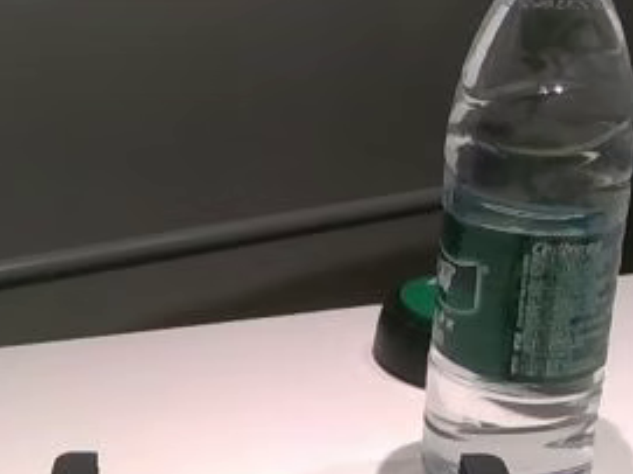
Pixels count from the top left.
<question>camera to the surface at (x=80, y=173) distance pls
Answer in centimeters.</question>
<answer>88.9</answer>
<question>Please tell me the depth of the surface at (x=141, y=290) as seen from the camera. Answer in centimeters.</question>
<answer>97.5</answer>
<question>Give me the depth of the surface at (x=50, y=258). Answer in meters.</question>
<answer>0.719</answer>
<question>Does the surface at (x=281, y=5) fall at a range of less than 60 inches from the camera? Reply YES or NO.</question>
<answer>YES</answer>
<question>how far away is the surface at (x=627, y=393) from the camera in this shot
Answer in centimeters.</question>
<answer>44.5</answer>
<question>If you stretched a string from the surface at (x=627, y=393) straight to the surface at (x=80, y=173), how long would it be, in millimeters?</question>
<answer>599</answer>
